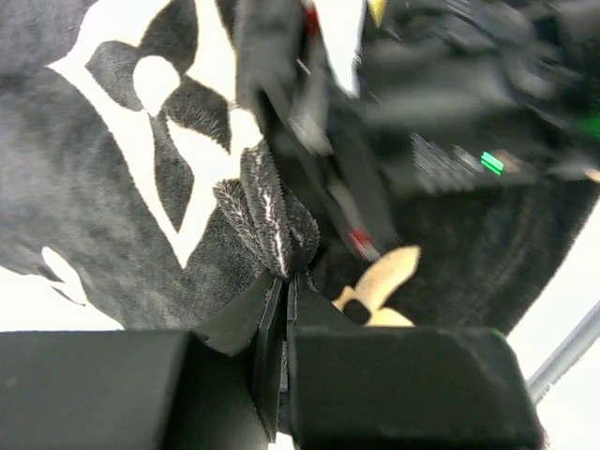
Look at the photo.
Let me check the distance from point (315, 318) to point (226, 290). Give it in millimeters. approximately 174 millimetres
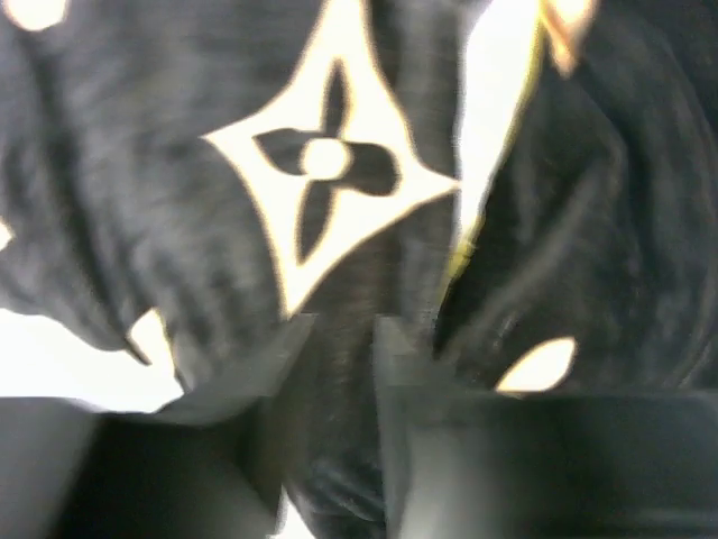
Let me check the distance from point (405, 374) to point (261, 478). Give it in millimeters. approximately 34 millimetres
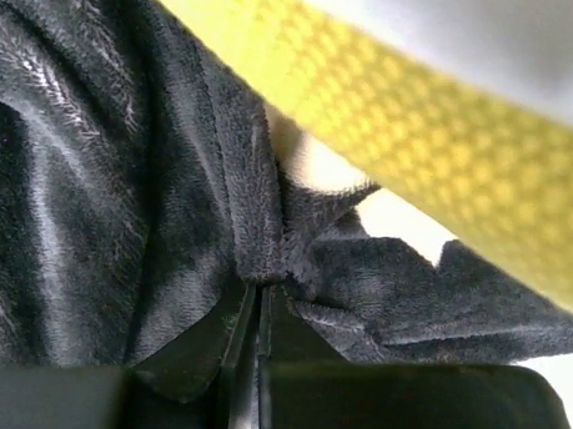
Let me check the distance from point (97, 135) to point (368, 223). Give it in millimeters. approximately 84 millimetres
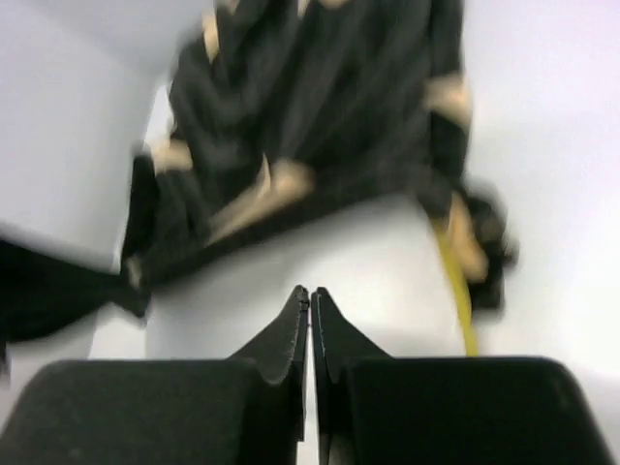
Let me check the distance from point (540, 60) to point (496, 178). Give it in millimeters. approximately 111 millimetres
